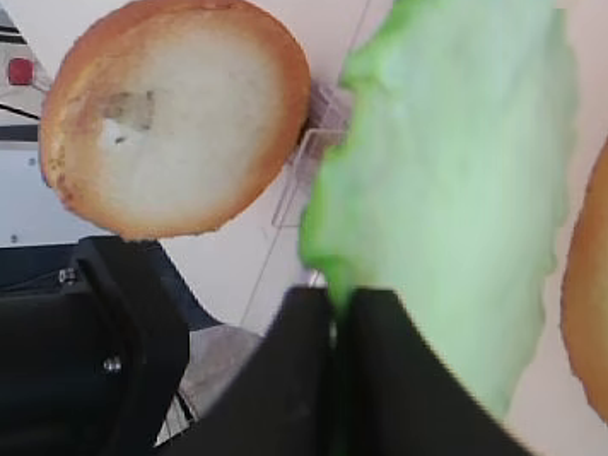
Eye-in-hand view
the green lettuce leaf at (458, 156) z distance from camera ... 15.0 cm
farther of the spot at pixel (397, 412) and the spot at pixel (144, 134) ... the spot at pixel (144, 134)
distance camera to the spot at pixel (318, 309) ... 11.0 cm
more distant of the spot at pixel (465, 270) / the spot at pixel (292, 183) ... the spot at pixel (292, 183)
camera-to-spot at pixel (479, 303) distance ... 16.1 cm
